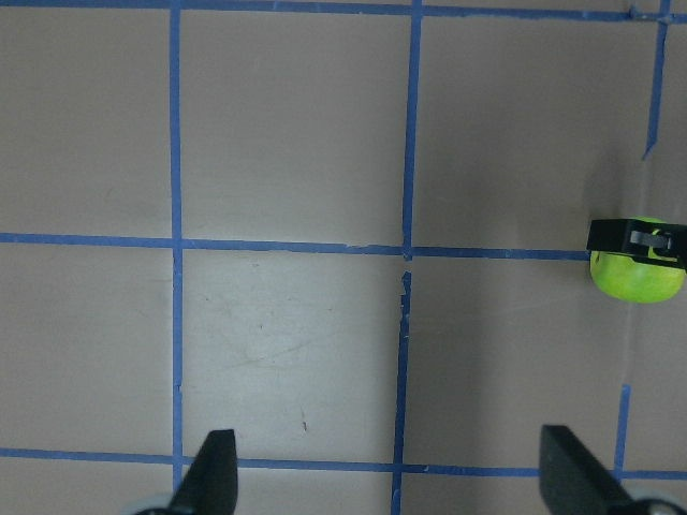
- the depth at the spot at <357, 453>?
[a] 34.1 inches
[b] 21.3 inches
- b
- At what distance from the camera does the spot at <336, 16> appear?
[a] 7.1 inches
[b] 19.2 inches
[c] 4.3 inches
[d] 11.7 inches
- b
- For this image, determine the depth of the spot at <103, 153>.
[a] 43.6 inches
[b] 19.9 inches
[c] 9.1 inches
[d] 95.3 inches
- b
